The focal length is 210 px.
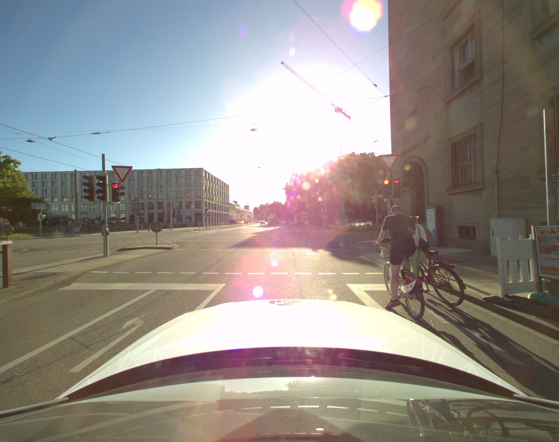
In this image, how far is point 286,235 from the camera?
21155 mm

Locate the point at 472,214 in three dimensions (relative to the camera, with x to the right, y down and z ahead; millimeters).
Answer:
(7520, -198, 8325)

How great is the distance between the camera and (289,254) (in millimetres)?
9897

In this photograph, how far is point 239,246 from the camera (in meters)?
12.9

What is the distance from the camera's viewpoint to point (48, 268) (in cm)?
701

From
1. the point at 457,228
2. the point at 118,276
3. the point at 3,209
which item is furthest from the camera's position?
the point at 3,209

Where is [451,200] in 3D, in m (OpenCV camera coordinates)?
(7.54, -0.84, 9.40)

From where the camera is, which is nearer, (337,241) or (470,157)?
(470,157)

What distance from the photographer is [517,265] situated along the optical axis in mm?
3675

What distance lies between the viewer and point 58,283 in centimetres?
536

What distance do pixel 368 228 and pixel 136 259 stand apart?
22737 millimetres

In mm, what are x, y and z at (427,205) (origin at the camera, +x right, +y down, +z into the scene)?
(7137, -691, 10362)

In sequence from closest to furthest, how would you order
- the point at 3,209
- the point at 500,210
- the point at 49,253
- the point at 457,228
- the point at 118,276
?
the point at 118,276
the point at 500,210
the point at 457,228
the point at 49,253
the point at 3,209

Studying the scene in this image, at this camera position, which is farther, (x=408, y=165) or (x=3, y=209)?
(x=3, y=209)

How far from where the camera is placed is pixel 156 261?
8282 millimetres

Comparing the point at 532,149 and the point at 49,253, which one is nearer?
the point at 532,149

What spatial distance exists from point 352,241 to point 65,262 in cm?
1498

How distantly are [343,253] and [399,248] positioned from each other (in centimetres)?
662

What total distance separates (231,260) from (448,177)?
10269mm

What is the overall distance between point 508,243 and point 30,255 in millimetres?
18678

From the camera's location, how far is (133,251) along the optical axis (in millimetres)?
10407

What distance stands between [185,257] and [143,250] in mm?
3596

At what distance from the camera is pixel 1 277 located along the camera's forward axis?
5902mm
